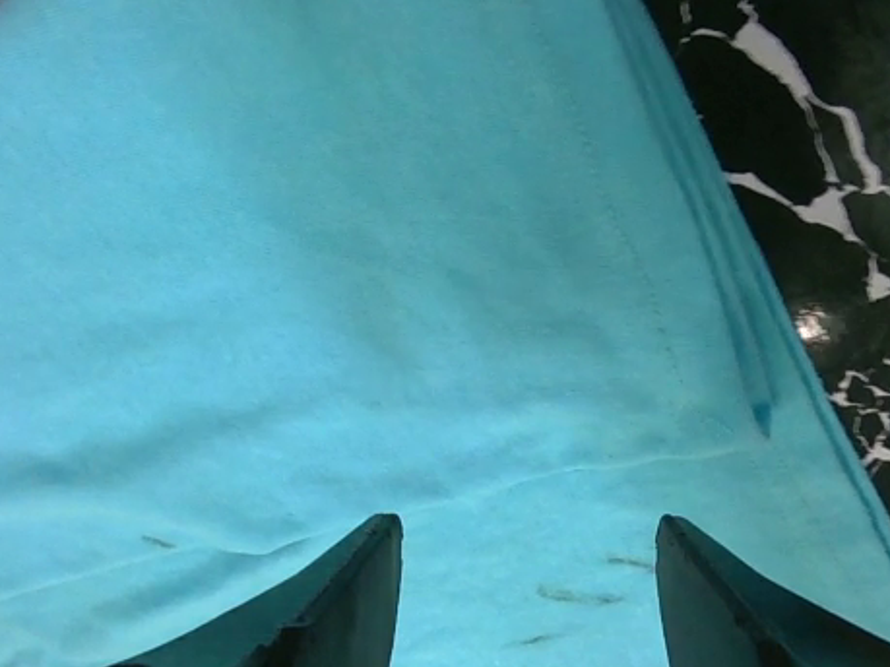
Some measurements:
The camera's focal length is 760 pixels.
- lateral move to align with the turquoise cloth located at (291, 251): 0.051 m left
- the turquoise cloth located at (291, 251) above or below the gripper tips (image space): above
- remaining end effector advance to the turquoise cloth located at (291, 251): 0.056 m
